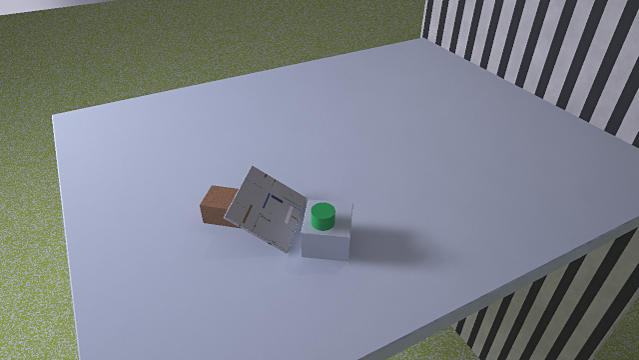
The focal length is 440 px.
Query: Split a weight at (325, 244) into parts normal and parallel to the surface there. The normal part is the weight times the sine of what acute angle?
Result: 0 degrees
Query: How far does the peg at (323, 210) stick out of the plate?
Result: 2.1 centimetres
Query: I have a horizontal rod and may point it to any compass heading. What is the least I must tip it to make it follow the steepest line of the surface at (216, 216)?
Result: 90 degrees
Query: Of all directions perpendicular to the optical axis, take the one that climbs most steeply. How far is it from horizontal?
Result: 52 degrees
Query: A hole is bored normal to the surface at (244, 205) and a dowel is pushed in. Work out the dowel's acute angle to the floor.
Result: 59 degrees
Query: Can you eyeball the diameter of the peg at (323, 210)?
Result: 3.1 centimetres
